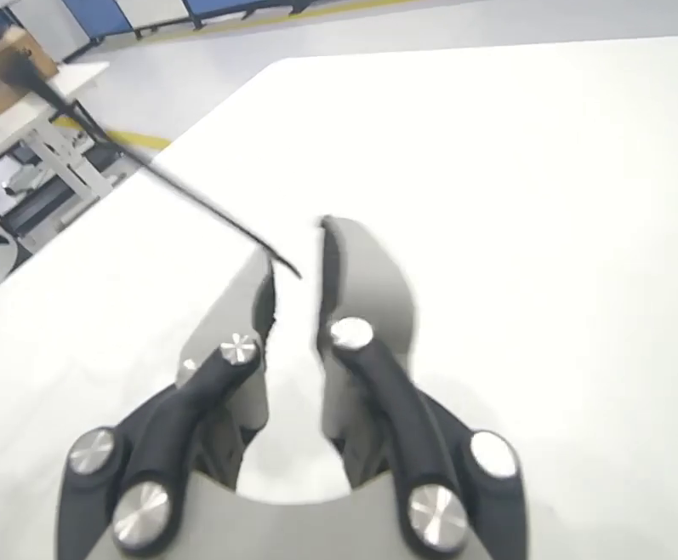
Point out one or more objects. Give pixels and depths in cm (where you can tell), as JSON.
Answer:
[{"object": "worktop", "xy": [604, 166], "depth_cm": 26.6}, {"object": "zip tie", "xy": [162, 179]}]

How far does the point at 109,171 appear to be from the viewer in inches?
80.91

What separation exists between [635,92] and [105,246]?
0.498 m

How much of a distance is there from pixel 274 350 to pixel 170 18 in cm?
440.4

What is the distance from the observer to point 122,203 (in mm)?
446

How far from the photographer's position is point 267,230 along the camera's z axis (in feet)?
1.092

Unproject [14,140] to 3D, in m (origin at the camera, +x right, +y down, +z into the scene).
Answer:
(-1.001, -0.435, 1.061)

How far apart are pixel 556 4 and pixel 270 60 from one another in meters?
1.502

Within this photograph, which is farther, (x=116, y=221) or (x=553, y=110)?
(x=116, y=221)

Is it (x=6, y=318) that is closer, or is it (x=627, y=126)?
(x=627, y=126)

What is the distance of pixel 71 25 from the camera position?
408.9 centimetres

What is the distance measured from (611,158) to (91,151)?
102.49 inches

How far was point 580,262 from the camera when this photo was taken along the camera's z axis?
0.763 feet

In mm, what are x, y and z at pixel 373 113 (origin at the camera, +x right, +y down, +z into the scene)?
(38, -177, 396)

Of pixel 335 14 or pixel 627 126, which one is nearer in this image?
pixel 627 126

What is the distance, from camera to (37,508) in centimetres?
23.4

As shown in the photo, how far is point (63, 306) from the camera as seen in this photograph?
1.165 ft

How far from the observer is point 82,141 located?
2.235 meters
